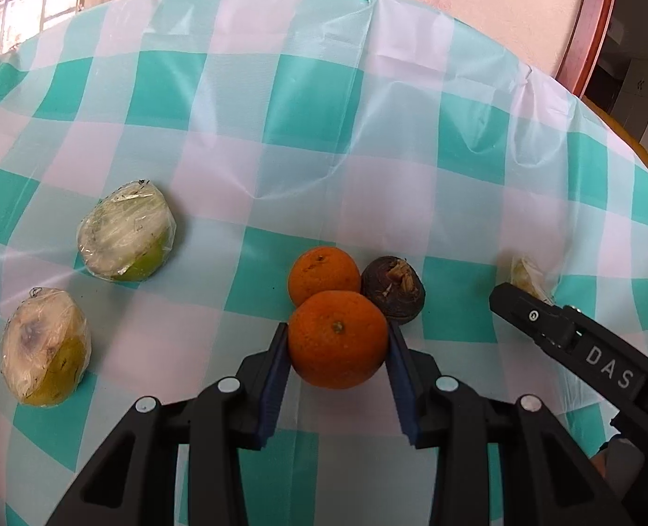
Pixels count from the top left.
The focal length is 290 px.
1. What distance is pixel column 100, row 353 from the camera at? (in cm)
about 11.3 cm
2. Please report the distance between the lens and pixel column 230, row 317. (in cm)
about 14.7 cm
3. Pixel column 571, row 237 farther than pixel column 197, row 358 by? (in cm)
about 3.4 cm
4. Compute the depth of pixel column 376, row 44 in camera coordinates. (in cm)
about 13.6 cm
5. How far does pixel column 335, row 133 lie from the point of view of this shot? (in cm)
about 16.4 cm
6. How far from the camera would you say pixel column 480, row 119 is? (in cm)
about 15.8 cm
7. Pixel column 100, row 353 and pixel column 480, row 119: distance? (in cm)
about 27.2 cm
